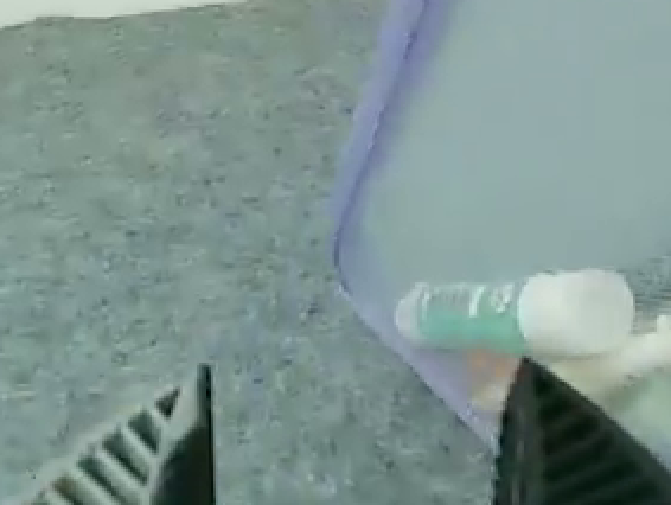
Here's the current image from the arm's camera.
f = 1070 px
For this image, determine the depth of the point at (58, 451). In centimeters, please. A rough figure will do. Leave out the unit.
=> 34
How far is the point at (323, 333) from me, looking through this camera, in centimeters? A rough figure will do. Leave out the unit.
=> 37
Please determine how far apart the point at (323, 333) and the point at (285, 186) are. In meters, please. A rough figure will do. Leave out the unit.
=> 0.08
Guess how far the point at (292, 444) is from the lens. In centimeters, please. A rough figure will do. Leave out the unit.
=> 34
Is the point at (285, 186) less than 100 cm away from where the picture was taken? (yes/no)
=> yes
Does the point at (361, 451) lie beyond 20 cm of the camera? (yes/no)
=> yes
